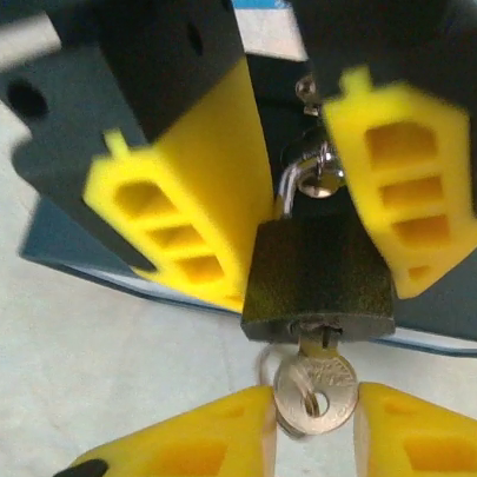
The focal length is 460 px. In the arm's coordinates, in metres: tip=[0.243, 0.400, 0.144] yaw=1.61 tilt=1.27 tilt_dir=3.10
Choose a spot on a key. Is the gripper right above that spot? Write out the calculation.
Key: at (315, 397)
Where the gripper would land: (314, 409)
Offset right in the picture: about -0.001 m
Offset up in the picture: about 0.002 m
Picture right, in the arm's axes = (cos(yaw), sin(yaw)) = (cos(1.61), sin(1.61)) = (-0.039, 0.999)
Picture up, in the arm's axes = (-sin(yaw), cos(yaw)) = (-0.999, -0.039)
Move = offset right * picture right + offset up * picture up = -0.001 * (-0.039, 0.999) + 0.002 * (-0.999, -0.039) = (-0.002, -0.001) m
Target = tip + move = (0.243, 0.400) + (-0.002, -0.001) = (0.241, 0.399) m
Length of the move = sqrt((-0.002)^2 + (-0.001)^2) = 0.002 m
Lined up (within 0.02 m)? 0.002 < 0.02, so yes
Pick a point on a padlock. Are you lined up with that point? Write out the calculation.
Padlock: at (319, 287)
Where the gripper would land: (314, 409)
Offset right in the picture: about -0.003 m
Offset up in the picture: about 0.018 m
Picture right, in the arm's axes = (cos(yaw), sin(yaw)) = (cos(1.61), sin(1.61)) = (-0.039, 0.999)
Picture up, in the arm's axes = (-sin(yaw), cos(yaw)) = (-0.999, -0.039)
Move = offset right * picture right + offset up * picture up = -0.003 * (-0.039, 0.999) + 0.018 * (-0.999, -0.039) = (-0.018, -0.004) m
Target = tip + move = (0.243, 0.400) + (-0.018, -0.004) = (0.225, 0.396) m
Length of the move = sqrt((-0.018)^2 + (-0.004)^2) = 0.018 m
Lined up (within 0.02 m)? 0.018 < 0.02, so yes
